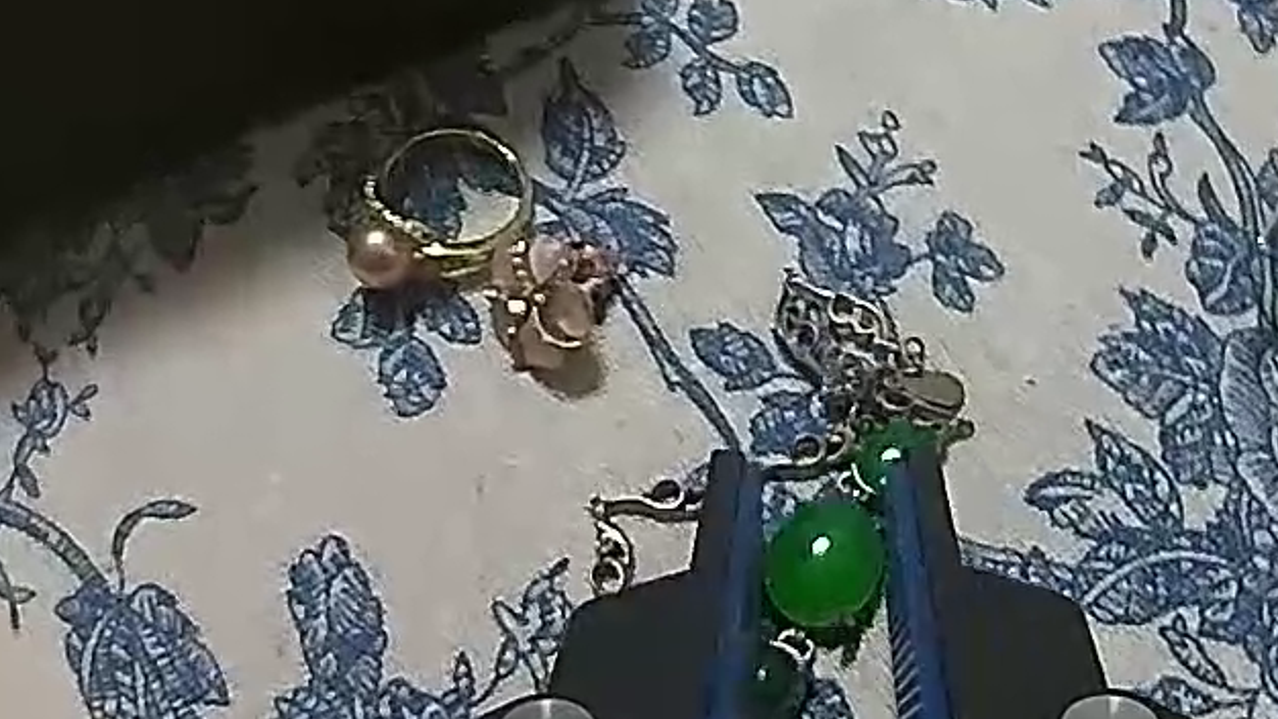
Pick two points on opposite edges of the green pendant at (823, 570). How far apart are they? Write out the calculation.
Actual size ≈ 1.5 cm
Opposite edges: (818, 633), (830, 493)
Size in pixels = √((830 − 818)² + (633 − 493)²) = 141 px
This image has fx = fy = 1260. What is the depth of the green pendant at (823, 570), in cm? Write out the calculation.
Distance = focal length × actual size / size in pixels = 1260 × 1.5 / 141 = 13.4 cm
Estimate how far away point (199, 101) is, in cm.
14.8
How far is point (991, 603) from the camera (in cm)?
9.4
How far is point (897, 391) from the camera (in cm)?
14.0
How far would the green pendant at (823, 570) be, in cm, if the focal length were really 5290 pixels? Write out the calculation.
Distance = focal length × actual size / size in pixels = 5290 × 1.5 / 141 = 56.3 cm
